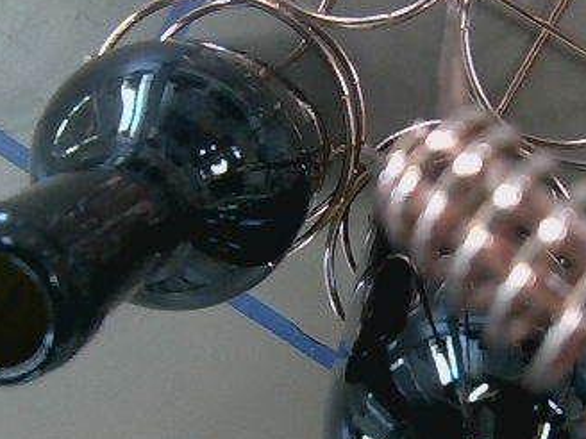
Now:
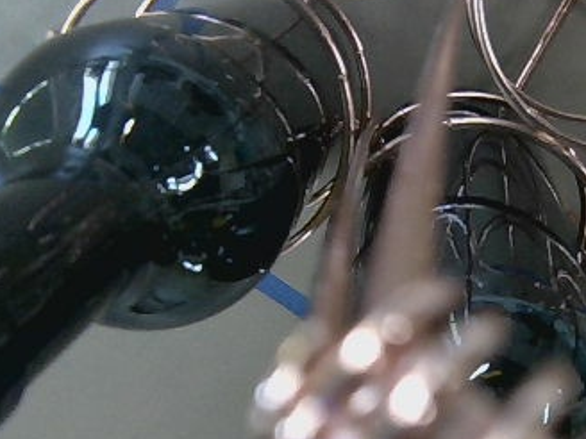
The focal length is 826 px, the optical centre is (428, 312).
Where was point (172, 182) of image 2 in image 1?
moved
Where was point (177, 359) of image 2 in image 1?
[177, 385]
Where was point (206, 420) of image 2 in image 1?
out of view
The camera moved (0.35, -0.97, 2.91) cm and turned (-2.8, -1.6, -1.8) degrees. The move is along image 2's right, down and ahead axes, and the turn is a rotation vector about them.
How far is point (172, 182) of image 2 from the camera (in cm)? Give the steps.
Same point in image 1: it moved, so can't triangulate
Depth by eye ≈ 15.7 cm
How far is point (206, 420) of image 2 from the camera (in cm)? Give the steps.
Same point in image 1: out of view, so can't triangulate
Depth by eye ≈ 39.7 cm
